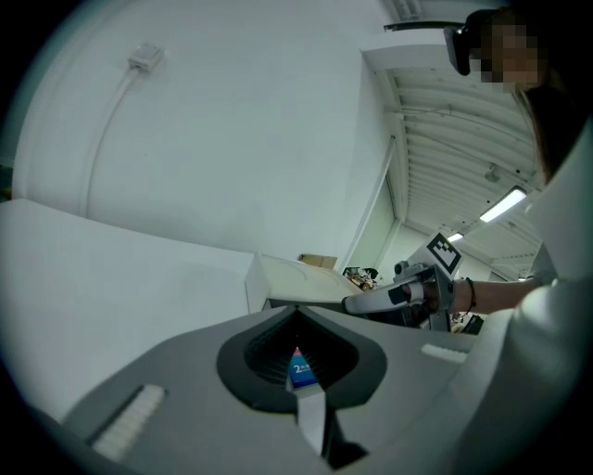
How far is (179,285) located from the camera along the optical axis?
0.226 metres

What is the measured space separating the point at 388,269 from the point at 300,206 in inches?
175.02

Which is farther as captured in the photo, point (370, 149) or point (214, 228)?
point (370, 149)

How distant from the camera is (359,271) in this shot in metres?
2.760

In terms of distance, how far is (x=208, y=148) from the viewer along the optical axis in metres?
0.378

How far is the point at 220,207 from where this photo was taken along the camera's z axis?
19.36 inches

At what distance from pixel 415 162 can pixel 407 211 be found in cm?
230.4

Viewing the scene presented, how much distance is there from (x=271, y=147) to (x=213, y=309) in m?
0.600

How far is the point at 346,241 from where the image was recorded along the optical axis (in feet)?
4.746

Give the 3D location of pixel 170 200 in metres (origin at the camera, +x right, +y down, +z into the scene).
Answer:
(-0.413, -0.119, 0.359)

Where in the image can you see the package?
(302,371)

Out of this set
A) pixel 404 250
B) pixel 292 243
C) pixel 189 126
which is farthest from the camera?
pixel 404 250

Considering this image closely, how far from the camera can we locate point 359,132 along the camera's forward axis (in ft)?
2.890

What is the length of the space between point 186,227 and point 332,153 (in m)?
0.861

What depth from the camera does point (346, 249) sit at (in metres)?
1.530

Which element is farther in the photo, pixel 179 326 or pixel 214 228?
pixel 214 228

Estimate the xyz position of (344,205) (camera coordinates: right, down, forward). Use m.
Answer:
(0.399, -0.263, 1.118)

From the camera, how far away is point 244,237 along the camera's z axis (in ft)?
2.011
